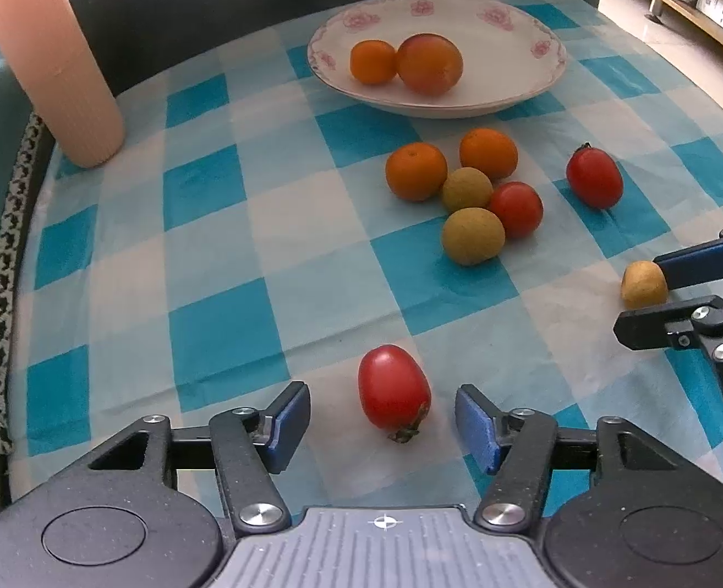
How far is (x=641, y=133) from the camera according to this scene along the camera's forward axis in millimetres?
227

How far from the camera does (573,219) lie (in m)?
0.20

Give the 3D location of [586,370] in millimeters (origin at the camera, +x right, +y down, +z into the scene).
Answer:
(100, 34, 163)

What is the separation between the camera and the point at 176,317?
20.0 centimetres

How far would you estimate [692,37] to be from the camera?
0.83 metres

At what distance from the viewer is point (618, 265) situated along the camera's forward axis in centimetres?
18.5

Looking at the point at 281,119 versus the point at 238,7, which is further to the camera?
the point at 238,7

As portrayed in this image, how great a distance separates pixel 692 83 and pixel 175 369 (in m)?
0.46

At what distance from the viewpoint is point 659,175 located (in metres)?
0.21

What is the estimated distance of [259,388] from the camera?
17.7 cm

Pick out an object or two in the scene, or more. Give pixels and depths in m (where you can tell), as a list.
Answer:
- white floral plate (502,91)
- red tomato (393,394): 0.144 m
- pink ribbed cup (53,58)

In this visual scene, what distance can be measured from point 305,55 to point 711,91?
1.10m

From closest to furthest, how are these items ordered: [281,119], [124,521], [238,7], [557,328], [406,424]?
[124,521] < [406,424] < [557,328] < [281,119] < [238,7]

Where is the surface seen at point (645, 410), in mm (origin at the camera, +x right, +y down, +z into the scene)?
(128, 53, 149)

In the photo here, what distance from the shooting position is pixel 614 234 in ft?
0.63

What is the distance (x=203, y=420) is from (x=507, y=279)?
0.16 metres

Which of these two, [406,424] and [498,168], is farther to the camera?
[498,168]
